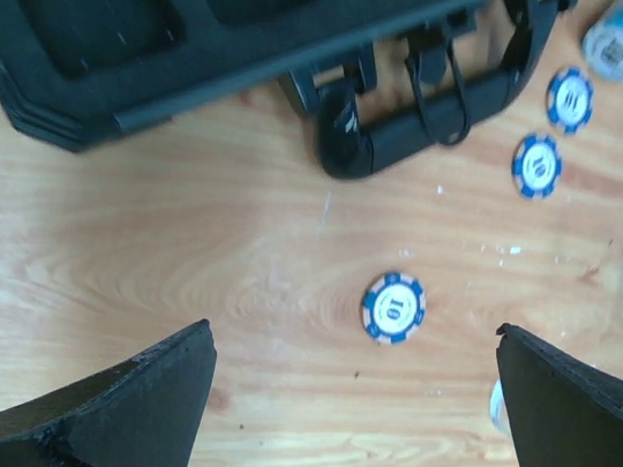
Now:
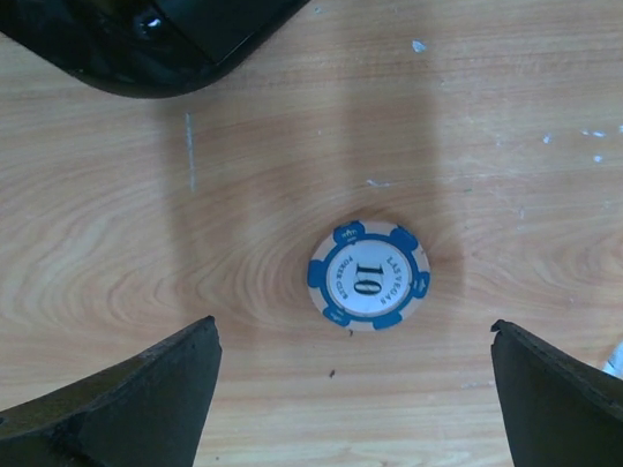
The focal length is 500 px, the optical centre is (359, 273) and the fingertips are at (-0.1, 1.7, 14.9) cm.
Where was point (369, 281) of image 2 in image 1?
[395, 310]
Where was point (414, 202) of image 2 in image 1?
[424, 268]
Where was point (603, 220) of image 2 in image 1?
[500, 296]
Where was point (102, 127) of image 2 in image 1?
[284, 188]
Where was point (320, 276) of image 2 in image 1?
[371, 302]
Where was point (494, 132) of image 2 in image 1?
[463, 239]
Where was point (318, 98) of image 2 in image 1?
[397, 202]
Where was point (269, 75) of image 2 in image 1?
[379, 185]
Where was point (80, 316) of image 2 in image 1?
[213, 307]
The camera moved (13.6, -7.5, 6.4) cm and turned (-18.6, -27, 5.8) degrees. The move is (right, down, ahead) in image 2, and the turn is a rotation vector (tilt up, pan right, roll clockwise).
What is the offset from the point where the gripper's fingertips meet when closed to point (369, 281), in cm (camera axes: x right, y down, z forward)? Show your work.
Match in image 1: (395, 310)
Lens distortion: small
Corrected for the turn = (395, 310) rotated by (18.6, 27, -5.8) degrees = (664, 115)
Disparity in x = 664 - 369 = 295 px
Pixels from centre = 664 - 359 = 305 px
Depth = (focal length * move right - pixels from centre * move ahead) / disparity = (500 * 13.6 - 305 * 6.4) / 295 = (6800 - 1952) / 295 = 4848 / 295 = 16.4 cm
Right of the camera = (x - centre x) * depth / focal length = (369 - 359) * 16.4 / 500 = 0.3 cm
Down from the camera = (y - centre y) * depth / focal length = (281 - 273) * 16.4 / 500 = 0.3 cm
From the fingertips = (right, down, depth) - fingertips = (0.3, 0.3, 16.4) - (-0.1, 1.7, 14.9) = (0.4, -1.4, 1.5) cm
Would closing now pinch that exact spot? no
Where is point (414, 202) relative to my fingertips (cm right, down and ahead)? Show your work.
Match in image 1: (424, 268)
Lens distortion: small
Corrected for the turn = (424, 268) rotated by (18.6, 27, -5.8) degrees = (708, 53)
Disparity in x = 708 - 414 = 294 px
Pixels from centre = 708 - 359 = 349 px
Depth = (focal length * move right - pixels from centre * move ahead) / disparity = (500 * 13.6 - 349 * 6.4) / 294 = (6800 - 2233.6) / 294 = 4566.4 / 294 = 15.5 cm
Right of the camera = (x - centre x) * depth / focal length = (414 - 359) * 15.5 / 500 = 1.7 cm
Down from the camera = (y - centre y) * depth / focal length = (202 - 273) * 15.5 / 500 = -2.2 cm
From the fingertips = (right, down, depth) - fingertips = (1.7, -2.2, 15.5) - (-0.1, 1.7, 14.9) = (1.8, -3.9, 0.6) cm
Would closing now pinch that exact spot? no
